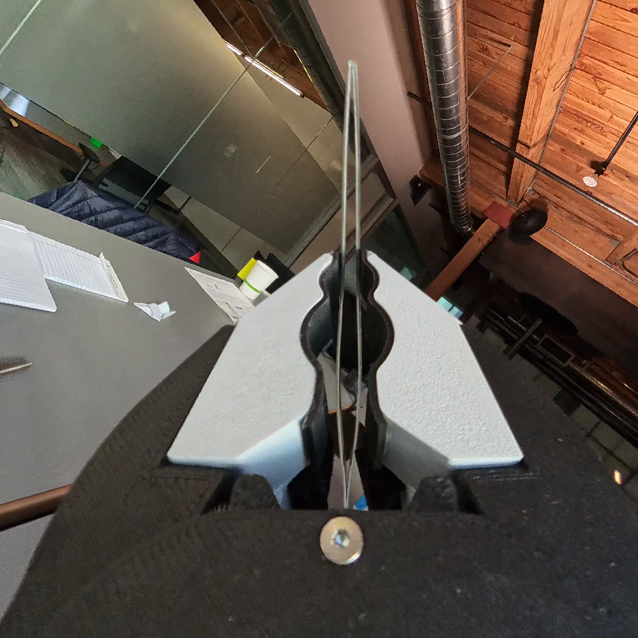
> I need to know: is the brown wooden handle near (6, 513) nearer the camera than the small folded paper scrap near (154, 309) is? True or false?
true
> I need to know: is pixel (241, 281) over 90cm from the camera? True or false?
true
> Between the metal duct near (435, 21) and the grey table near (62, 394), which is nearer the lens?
The grey table is the nearer one.
